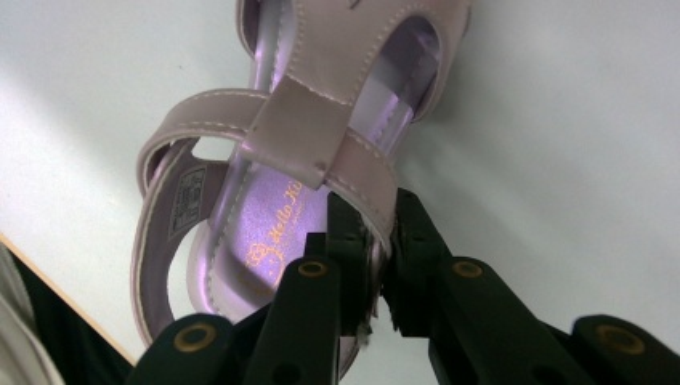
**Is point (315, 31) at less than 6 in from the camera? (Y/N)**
Y.

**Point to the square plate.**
I don't see a square plate.

